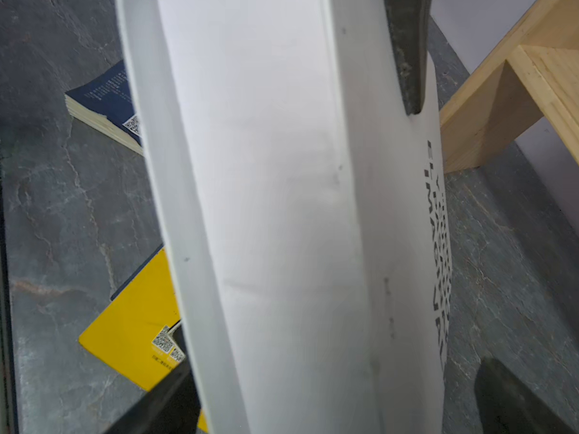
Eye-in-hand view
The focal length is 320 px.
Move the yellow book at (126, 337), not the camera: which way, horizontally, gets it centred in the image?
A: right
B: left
A
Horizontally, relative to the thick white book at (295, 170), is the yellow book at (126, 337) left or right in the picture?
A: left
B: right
A
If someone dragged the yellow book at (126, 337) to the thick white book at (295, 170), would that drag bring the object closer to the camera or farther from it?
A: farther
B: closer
B
